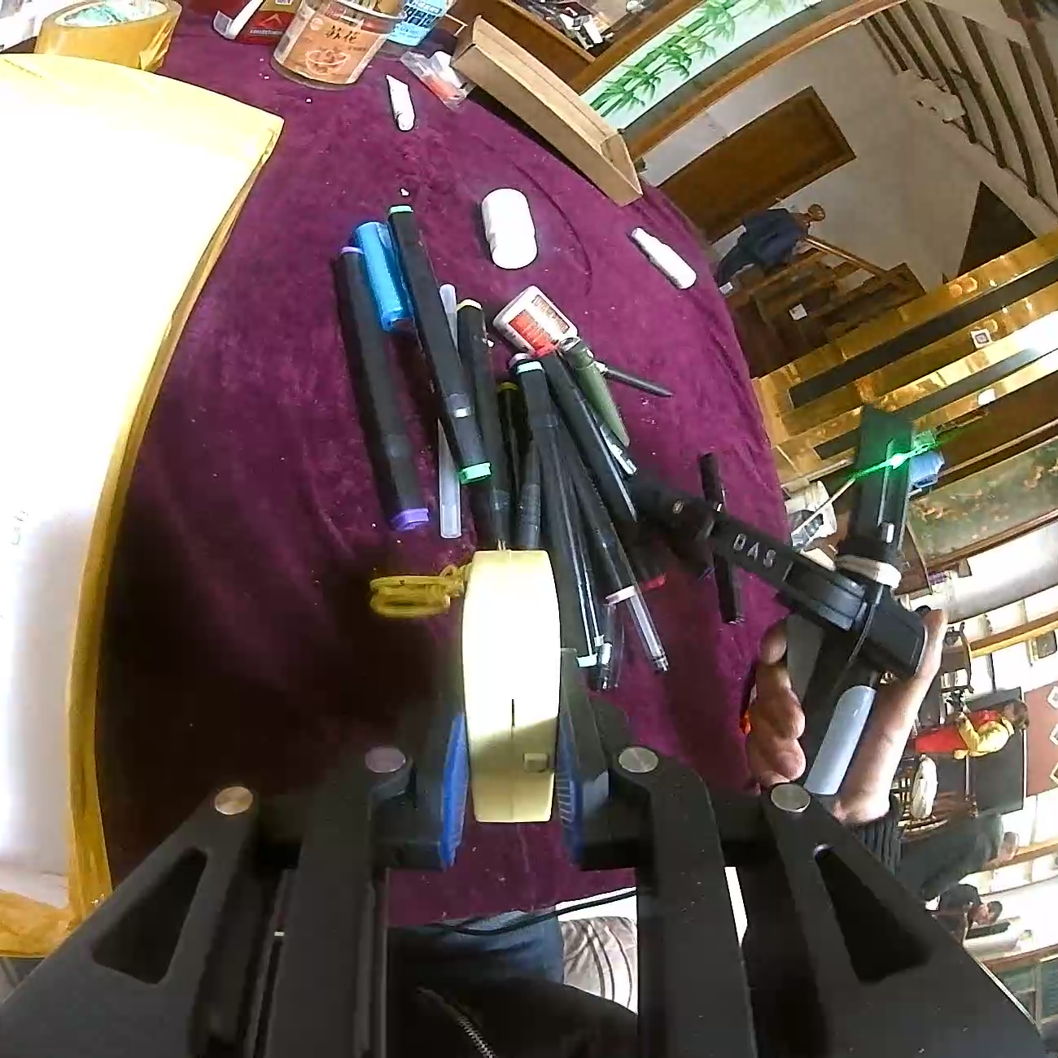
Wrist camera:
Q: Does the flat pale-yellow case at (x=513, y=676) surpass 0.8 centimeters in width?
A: yes
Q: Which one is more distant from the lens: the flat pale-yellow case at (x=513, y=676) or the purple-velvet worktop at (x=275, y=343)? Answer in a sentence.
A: Measured from the camera, the farther of the flat pale-yellow case at (x=513, y=676) and the purple-velvet worktop at (x=275, y=343) is the purple-velvet worktop.
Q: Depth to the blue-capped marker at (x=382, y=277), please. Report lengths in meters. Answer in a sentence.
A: The blue-capped marker at (x=382, y=277) sits 0.222 meters from the camera.
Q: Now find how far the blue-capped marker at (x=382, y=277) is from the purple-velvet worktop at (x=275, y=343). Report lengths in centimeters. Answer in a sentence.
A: The distance from the purple-velvet worktop at (x=275, y=343) to the blue-capped marker at (x=382, y=277) is 6.9 centimeters.
